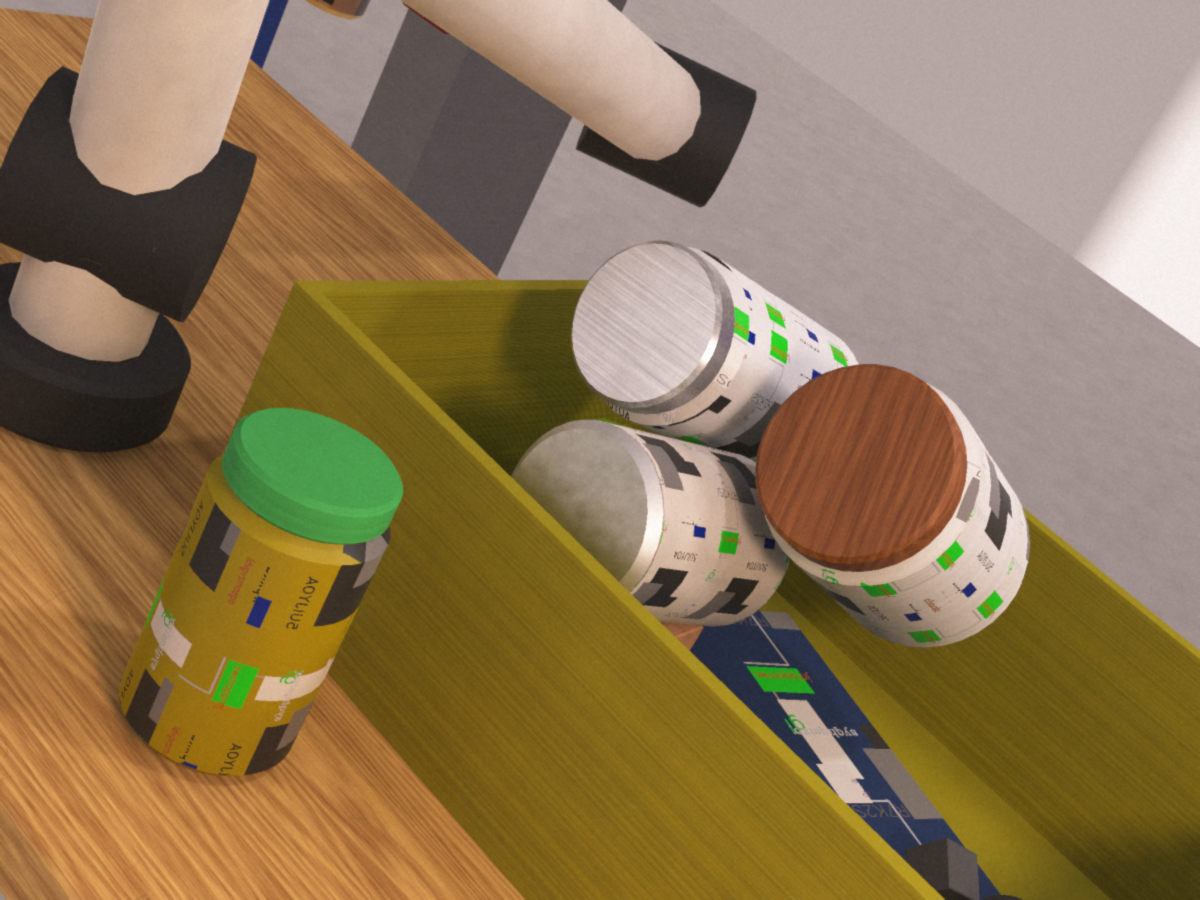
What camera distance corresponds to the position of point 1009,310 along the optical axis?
4648 millimetres

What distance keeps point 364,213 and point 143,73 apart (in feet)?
1.410

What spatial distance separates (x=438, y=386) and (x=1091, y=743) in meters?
0.335

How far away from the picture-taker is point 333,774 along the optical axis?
690 millimetres

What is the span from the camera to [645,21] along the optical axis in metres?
5.475

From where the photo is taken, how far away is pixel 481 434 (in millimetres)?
877

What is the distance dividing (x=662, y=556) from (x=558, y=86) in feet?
1.117

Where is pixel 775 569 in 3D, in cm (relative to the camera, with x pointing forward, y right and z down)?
(76.7, 7.2, 4.9)

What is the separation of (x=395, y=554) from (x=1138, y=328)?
4.595 metres

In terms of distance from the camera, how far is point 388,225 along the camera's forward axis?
1138mm

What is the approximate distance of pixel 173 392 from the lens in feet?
2.651

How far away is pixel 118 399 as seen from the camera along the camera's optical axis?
0.781 m

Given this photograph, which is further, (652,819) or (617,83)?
(617,83)

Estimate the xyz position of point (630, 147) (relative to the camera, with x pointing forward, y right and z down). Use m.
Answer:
(1.087, 0.018, -0.175)

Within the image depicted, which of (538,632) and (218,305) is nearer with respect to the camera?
(538,632)

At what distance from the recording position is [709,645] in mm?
859

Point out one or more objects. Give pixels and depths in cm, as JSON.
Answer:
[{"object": "jar", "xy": [694, 346], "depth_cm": 73.4}, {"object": "can", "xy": [660, 518], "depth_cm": 69.1}]

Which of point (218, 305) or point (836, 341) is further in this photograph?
point (218, 305)
